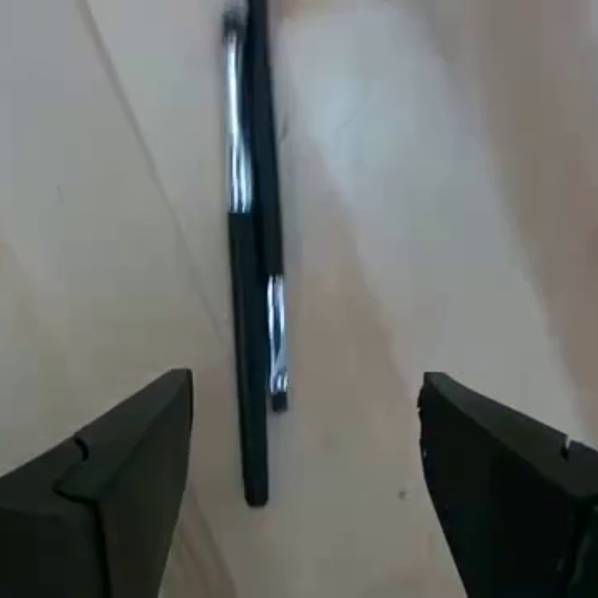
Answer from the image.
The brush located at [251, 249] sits 54 mm from the gripper's fingertips.
